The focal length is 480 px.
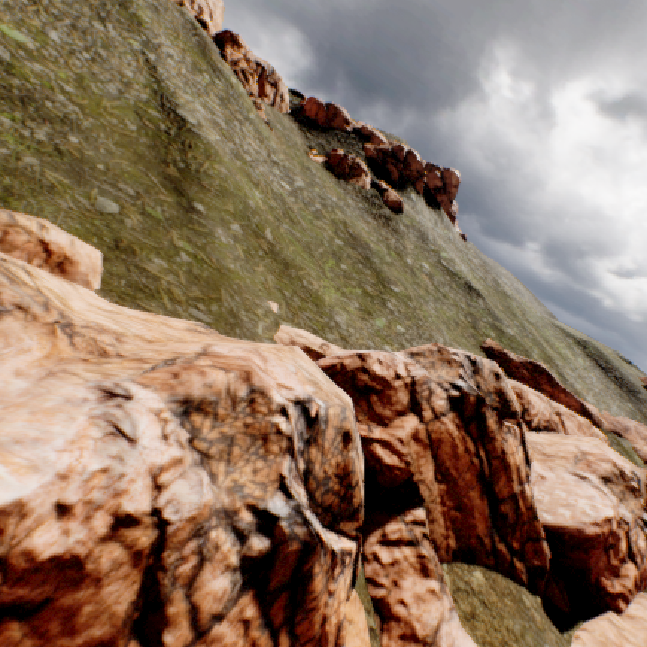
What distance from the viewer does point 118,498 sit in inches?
398

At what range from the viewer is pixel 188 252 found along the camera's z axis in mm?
28204

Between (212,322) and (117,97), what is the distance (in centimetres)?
2051

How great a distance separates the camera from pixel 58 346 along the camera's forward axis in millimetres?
15297

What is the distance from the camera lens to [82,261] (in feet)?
70.2

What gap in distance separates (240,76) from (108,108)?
2871 centimetres

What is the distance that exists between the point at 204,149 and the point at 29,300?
2473cm

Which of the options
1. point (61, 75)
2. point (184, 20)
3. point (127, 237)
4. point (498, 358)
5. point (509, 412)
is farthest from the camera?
point (184, 20)

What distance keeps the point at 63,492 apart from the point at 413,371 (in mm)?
19546

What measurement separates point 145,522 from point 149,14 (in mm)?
52995

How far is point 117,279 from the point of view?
2363 centimetres

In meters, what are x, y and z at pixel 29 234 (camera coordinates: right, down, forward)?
(-10.80, -3.30, 19.34)

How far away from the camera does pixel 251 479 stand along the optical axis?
41.5 feet

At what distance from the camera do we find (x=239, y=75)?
5796cm

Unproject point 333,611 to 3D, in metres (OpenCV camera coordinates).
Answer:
(0.38, 8.88, 14.64)

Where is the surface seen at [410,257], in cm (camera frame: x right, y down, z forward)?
(1105, -819, 5809)

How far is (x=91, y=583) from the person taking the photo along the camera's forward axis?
30.8 ft

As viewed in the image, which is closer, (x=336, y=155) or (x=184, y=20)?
(x=184, y=20)

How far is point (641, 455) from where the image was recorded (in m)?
53.1

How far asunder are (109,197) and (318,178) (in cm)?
3459

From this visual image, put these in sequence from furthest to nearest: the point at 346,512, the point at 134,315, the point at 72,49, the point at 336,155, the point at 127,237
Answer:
the point at 336,155, the point at 72,49, the point at 127,237, the point at 134,315, the point at 346,512

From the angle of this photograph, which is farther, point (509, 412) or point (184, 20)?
point (184, 20)

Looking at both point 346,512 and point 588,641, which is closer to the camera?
point 346,512
